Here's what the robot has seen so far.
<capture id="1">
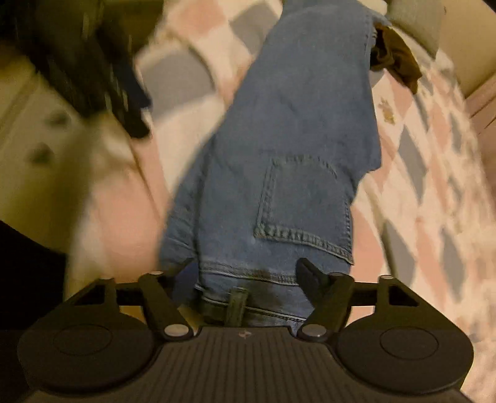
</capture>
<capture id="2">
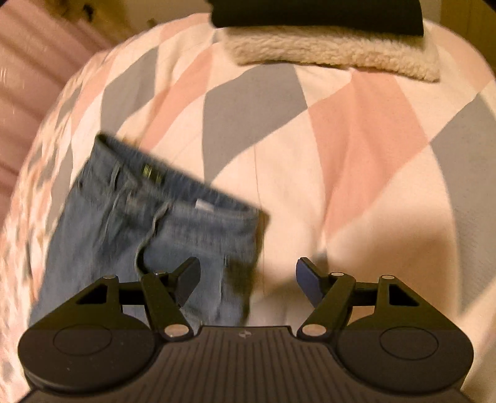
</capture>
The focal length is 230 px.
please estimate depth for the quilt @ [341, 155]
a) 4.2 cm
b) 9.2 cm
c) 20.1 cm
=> c
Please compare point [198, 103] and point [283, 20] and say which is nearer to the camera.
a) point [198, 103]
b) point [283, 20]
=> b
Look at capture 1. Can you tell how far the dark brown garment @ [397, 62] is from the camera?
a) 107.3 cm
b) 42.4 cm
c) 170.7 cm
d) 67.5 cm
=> b
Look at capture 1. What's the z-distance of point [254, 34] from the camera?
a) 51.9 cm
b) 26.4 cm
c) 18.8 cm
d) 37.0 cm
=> d
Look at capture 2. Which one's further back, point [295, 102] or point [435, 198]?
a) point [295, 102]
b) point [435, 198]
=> a
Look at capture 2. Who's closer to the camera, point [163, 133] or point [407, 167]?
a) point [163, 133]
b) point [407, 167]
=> b
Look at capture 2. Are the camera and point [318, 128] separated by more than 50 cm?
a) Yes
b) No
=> b
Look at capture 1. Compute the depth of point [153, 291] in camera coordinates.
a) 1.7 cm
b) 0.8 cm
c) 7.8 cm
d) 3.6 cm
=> c
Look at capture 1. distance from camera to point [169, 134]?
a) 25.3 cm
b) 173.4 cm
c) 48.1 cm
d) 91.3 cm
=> a
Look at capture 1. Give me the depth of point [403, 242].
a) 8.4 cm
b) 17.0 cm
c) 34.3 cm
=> c
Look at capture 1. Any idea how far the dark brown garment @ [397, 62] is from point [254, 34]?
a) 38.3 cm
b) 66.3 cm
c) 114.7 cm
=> a
